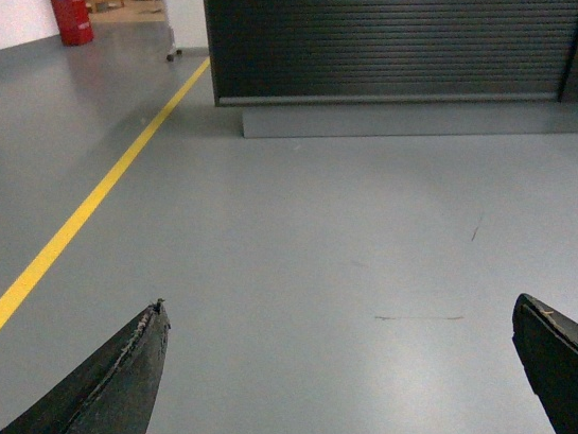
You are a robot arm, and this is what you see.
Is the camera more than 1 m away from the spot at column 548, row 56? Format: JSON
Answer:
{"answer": true}
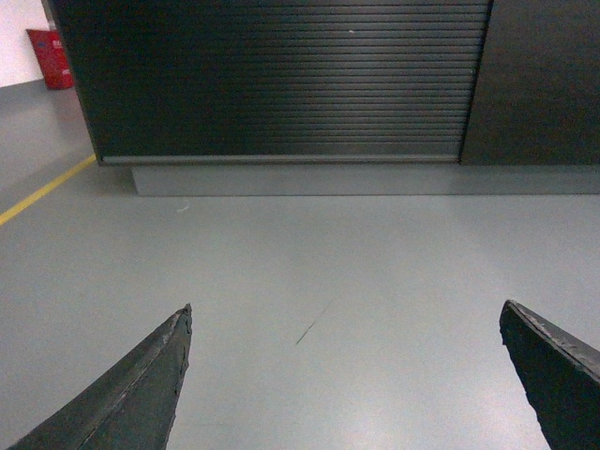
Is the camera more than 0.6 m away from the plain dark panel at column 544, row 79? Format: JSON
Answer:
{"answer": true}
